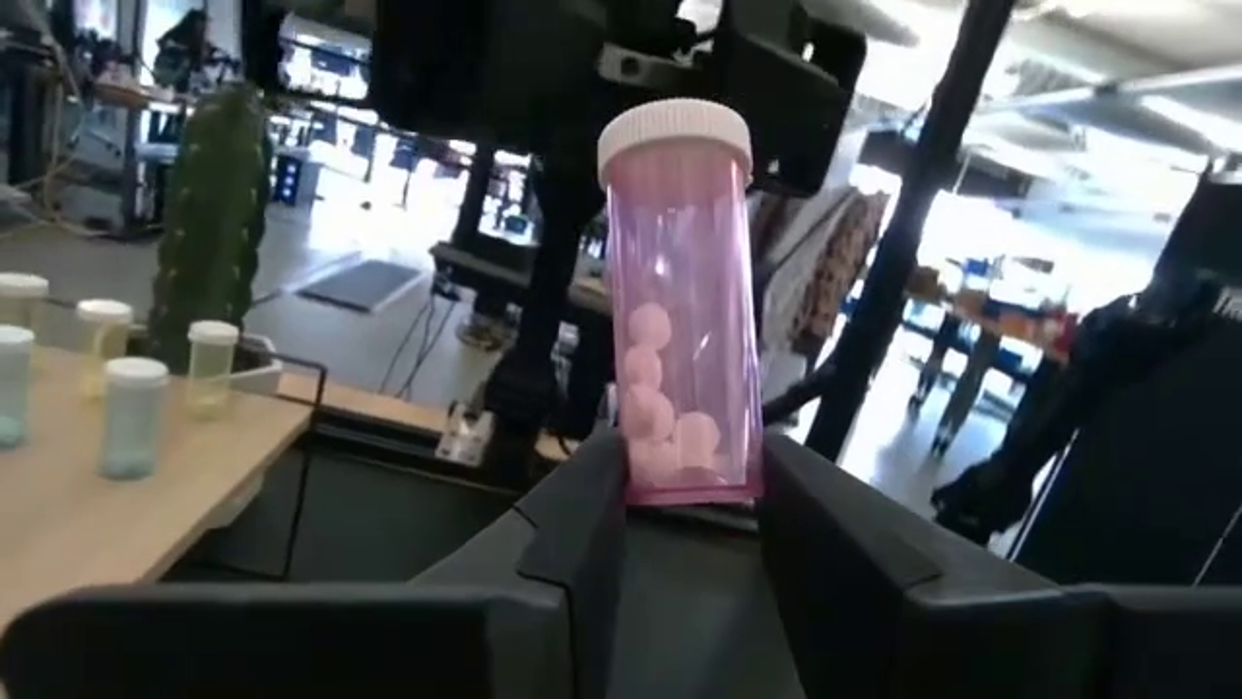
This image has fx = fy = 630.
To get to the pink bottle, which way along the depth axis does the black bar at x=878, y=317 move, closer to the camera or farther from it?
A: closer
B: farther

A

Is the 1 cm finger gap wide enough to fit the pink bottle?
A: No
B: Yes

A

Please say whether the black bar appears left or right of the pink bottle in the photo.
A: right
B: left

A

